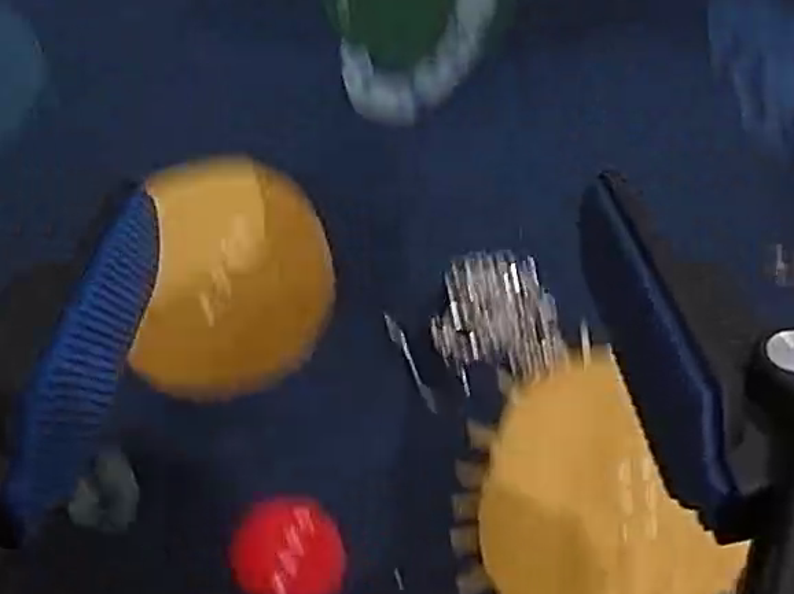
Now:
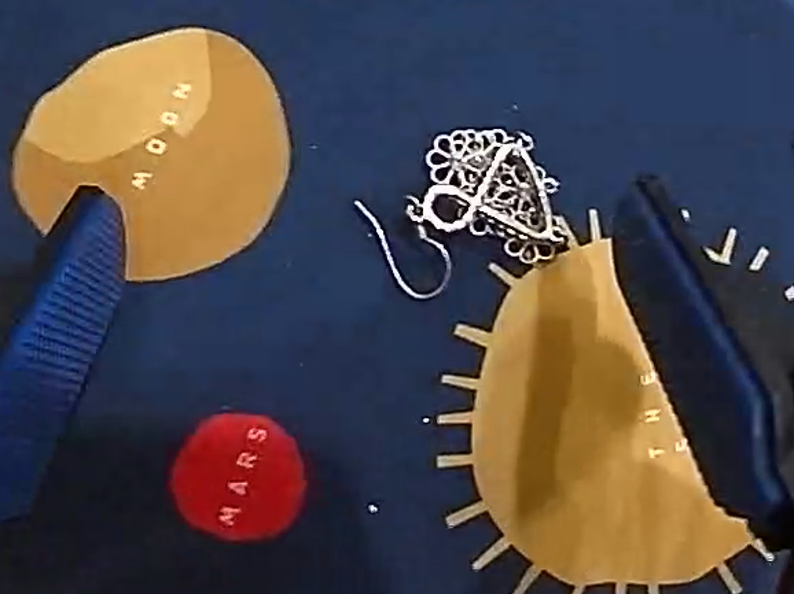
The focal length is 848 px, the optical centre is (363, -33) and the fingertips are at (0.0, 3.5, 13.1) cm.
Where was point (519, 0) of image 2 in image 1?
[528, 137]
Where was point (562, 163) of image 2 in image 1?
[559, 283]
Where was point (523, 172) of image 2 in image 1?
[527, 289]
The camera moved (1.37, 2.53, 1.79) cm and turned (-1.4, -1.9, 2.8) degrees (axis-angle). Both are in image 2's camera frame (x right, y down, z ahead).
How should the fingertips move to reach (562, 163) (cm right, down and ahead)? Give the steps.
Match in image 1: (559, 283)
Lens distortion: too large to triangulate
Depth ≈ 14.2 cm
Right of the camera ≈ 3.5 cm
Down from the camera ≈ 3.4 cm
From the fingertips = (right, down, depth) - fingertips = (3.5, 3.4, 14.2) - (0.0, 3.5, 13.1) = (3.5, -0.1, 1.1) cm
Between the fingers? maybe
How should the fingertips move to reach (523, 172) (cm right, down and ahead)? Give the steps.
Match in image 1: (527, 289)
Lens distortion: too large to triangulate
Depth ≈ 14.0 cm
Right of the camera = (x - centre x) × depth / focal length = (523 - 363) × 14.0 / 848 = 2.6 cm
Down from the camera = (y - centre y) × depth / focal length = (172 - (-33)) × 14.0 / 848 = 3.4 cm
From the fingertips = (right, down, depth) - fingertips = (2.6, 3.4, 14.0) - (0.0, 3.5, 13.1) = (2.6, -0.1, 0.9) cm
Between the fingers? maybe
